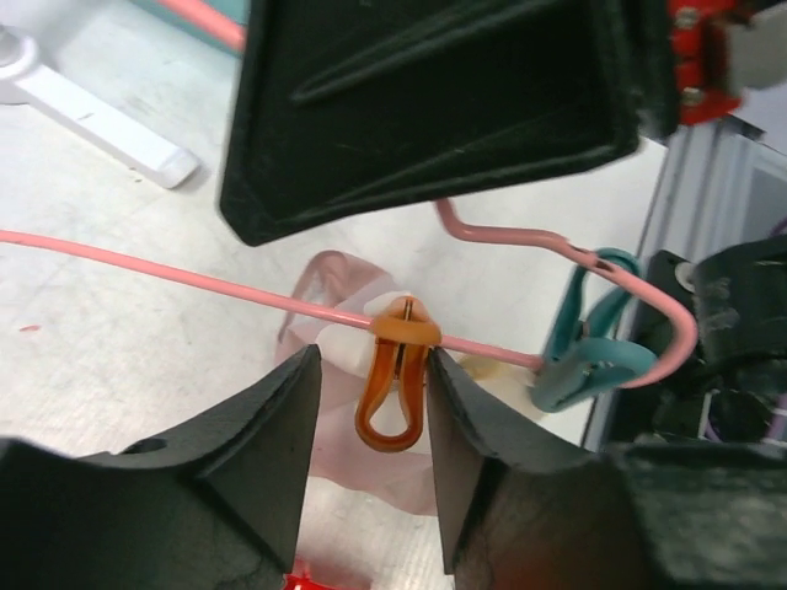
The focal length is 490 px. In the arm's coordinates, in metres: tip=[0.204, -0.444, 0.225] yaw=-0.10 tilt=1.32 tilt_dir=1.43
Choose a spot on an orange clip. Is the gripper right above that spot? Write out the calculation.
Orange clip: pixel (396, 375)
Going straight down, the gripper lands at: (373, 358)
Error right in the picture ≈ 0.007 m
Error up in the picture ≈ -0.004 m
Picture right, in the arm's axes = (cos(yaw), sin(yaw)) = (cos(-0.10), sin(-0.10)) = (0.995, -0.100)
Picture up, in the arm's axes = (-sin(yaw), cos(yaw)) = (0.100, 0.995)
Move = error right × picture right + error up × picture up = 0.007 × (0.995, -0.100) + (-0.004) × (0.100, 0.995) = (0.007, -0.005) m
Target = tip + move = (0.204, -0.444) + (0.007, -0.005) = (0.211, -0.449) m
Distance to move = √(0.007² + (-0.005)²) = 0.009 m
Lined up (within 0.02 m)? 0.009 < 0.02, so yes
